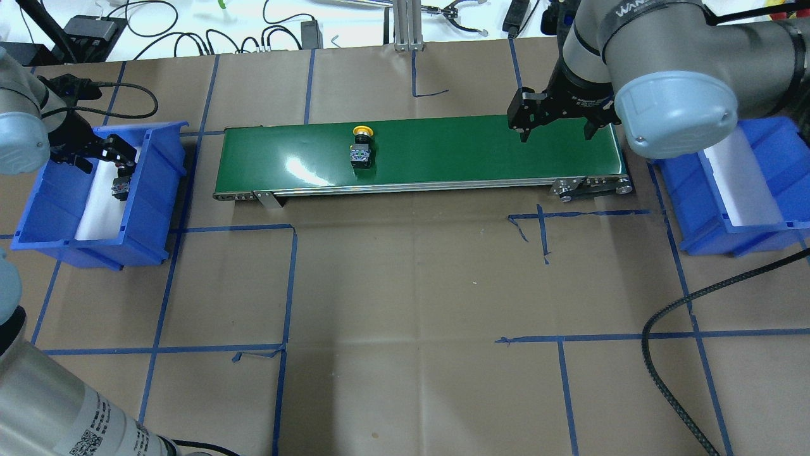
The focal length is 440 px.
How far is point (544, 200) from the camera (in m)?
0.891
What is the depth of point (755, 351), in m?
0.751
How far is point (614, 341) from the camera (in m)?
0.768
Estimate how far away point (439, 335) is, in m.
0.788
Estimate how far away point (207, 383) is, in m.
0.775
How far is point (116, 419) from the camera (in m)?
0.405
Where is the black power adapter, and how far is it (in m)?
(312, 36), 1.209 m
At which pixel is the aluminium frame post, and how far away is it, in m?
(408, 38), 1.038 m
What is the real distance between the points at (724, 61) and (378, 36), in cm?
102.2
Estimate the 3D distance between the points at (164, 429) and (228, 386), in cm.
12.0
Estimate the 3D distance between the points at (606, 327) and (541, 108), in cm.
42.7
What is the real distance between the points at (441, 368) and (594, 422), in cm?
26.0
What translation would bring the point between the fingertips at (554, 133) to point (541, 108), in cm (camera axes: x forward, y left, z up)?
-7.2, 4.1, 1.7
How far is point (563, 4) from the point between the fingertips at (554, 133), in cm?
18.3
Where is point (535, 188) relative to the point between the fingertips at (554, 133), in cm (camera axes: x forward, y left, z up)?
25.0, -4.4, -5.7
